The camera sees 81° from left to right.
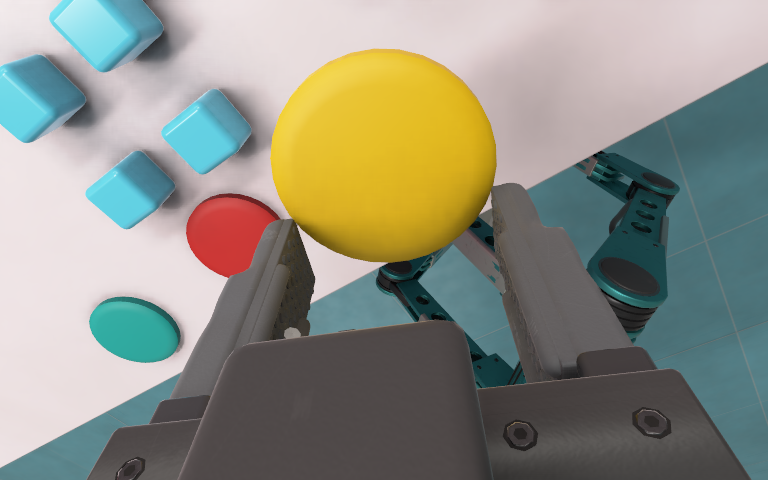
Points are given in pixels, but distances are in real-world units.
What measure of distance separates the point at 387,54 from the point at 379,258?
0.223ft

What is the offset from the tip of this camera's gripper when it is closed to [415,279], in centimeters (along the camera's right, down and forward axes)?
(5.7, 7.9, 72.0)

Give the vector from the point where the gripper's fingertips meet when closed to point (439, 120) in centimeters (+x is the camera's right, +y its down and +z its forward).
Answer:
(1.2, -3.3, -2.7)

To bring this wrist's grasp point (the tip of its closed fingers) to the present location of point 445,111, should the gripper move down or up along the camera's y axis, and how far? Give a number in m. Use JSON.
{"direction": "up", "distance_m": 0.036}

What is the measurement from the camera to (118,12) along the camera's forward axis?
21.7 cm

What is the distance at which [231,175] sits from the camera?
0.30m

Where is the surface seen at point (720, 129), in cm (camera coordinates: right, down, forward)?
(85.7, -28.1, 113.8)

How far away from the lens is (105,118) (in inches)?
10.98

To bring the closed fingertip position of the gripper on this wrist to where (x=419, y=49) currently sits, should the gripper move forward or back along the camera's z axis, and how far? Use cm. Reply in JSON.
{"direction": "forward", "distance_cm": 9.4}

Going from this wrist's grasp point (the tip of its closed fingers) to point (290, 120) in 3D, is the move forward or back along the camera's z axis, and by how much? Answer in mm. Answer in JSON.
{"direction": "back", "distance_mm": 26}

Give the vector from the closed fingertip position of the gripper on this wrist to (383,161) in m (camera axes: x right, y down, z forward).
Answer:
(-0.005, -0.023, -0.020)

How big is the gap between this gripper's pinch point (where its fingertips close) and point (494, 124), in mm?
151

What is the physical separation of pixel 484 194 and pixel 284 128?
66mm

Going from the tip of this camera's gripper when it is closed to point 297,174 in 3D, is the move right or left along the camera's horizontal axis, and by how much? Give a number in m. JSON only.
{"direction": "left", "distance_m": 0.032}

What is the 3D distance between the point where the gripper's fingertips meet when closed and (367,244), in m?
0.01

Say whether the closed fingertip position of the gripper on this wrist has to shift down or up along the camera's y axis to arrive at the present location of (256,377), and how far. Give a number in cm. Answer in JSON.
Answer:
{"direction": "down", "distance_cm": 1.8}

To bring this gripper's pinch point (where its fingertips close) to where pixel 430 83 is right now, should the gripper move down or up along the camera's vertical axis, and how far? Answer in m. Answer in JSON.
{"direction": "up", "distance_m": 0.042}

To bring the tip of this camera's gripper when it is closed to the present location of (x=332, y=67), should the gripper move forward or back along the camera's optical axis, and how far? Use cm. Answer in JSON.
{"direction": "back", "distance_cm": 3.3}

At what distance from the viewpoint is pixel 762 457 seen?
6.366ft

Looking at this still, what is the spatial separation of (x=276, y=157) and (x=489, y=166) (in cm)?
6.6
